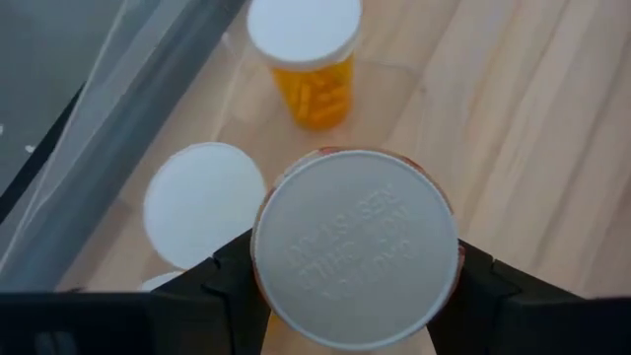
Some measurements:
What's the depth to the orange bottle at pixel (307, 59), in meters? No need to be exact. 0.11
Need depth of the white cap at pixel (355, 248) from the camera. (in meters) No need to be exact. 0.06
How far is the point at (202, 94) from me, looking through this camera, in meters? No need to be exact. 0.19
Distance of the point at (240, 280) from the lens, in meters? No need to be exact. 0.07
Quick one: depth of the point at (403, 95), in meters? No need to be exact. 0.18
